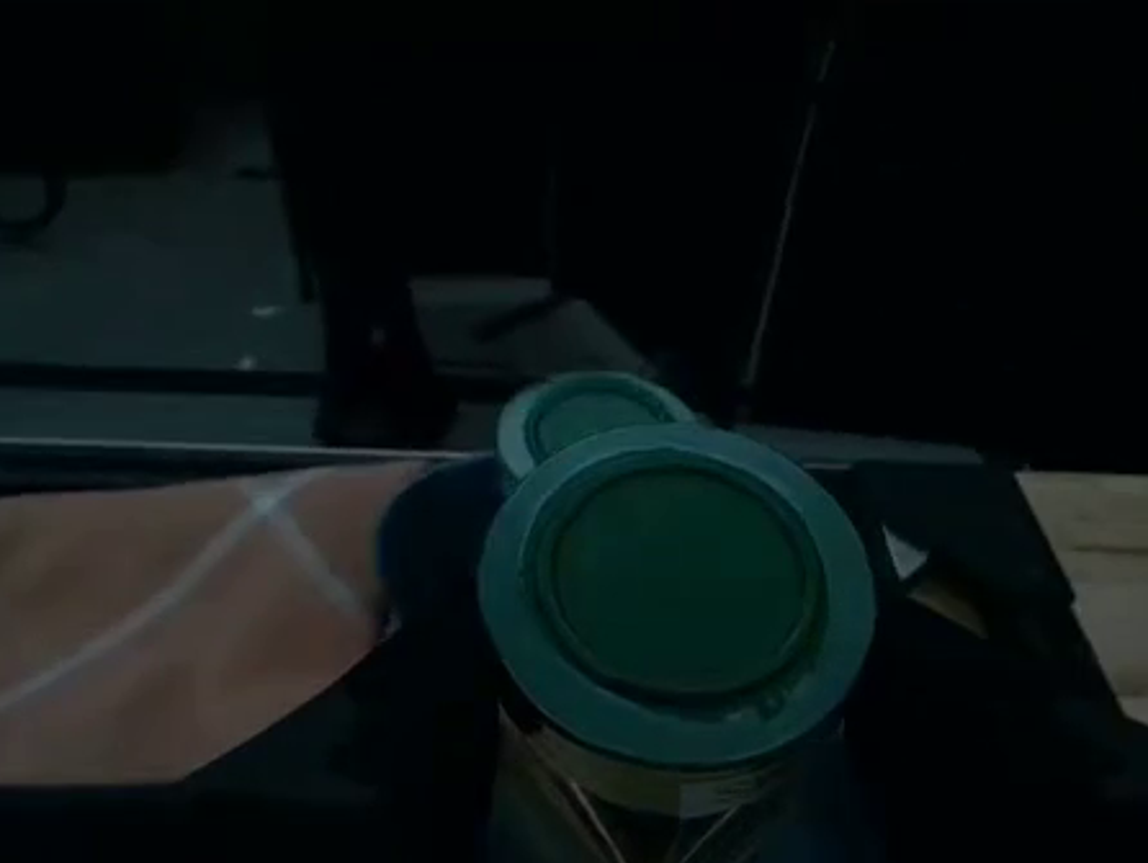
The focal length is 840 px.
Query: With pixel rows counted downward from the top edge, which has the larger row number, the lid at (675,583) or the green-lidded jar at (572,408)? Answer in JSON.
Result: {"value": "the lid"}
Query: Sliding a ruler held flat across the picture from its bottom edge upward, which of the green-lidded jar at (572,408) or the lid at (675,583) does the ruler reach first? Answer in JSON.
Result: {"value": "the lid"}
